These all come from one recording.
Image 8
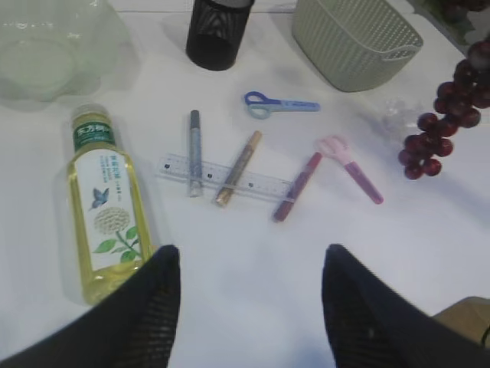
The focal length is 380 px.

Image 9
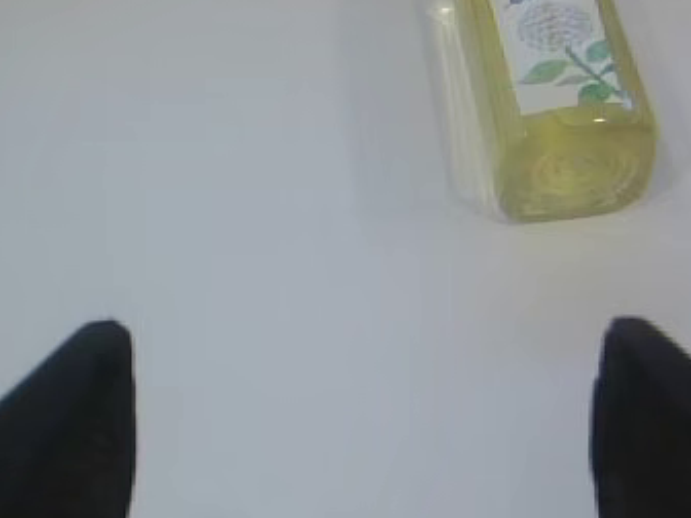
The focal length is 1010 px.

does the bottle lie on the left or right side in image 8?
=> left
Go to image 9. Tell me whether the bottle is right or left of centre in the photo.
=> right
